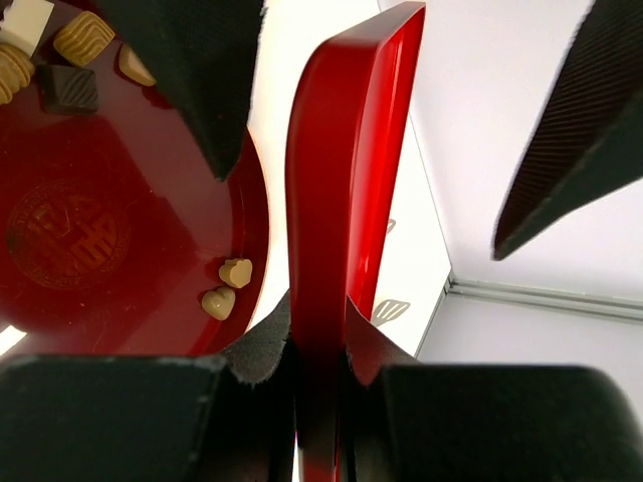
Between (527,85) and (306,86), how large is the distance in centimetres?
56.3

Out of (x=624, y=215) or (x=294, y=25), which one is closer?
(x=294, y=25)

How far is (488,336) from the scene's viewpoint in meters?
0.775

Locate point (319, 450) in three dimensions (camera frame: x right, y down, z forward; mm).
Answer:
(-1, 55, 102)

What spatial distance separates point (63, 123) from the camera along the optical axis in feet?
0.781

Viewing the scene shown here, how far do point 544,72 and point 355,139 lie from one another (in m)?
0.556

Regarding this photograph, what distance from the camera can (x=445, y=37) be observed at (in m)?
0.532

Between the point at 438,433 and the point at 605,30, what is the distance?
0.086 meters

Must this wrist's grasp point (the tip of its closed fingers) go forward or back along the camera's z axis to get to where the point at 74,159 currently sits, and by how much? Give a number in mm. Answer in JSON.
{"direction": "forward", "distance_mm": 95}

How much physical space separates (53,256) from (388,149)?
214 mm

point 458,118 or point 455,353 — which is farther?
point 455,353

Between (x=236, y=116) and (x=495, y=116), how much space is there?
1.825ft

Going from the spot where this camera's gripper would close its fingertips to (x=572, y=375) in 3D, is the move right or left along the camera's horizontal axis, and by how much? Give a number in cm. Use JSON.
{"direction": "right", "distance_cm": 2.4}

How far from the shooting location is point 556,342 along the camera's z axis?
2.336ft

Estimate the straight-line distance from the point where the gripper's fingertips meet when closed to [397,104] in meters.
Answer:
0.123

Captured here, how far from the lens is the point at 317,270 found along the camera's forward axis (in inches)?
3.10

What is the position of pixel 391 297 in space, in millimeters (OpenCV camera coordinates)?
(105, 88, 604)

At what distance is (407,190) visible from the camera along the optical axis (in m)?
0.621

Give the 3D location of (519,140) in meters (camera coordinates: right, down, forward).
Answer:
(0.294, -0.150, 0.582)

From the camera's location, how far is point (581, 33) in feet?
0.284

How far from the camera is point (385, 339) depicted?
0.089 metres

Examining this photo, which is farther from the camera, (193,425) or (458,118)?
(458,118)

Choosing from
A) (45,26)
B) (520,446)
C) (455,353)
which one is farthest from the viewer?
(455,353)

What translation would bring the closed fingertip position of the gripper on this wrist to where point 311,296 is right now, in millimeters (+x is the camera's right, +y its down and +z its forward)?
(1, -6, -67)

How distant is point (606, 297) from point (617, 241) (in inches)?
5.67

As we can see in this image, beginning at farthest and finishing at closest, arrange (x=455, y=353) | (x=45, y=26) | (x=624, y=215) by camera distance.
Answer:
(x=455, y=353)
(x=624, y=215)
(x=45, y=26)

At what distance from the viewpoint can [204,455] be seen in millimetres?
36
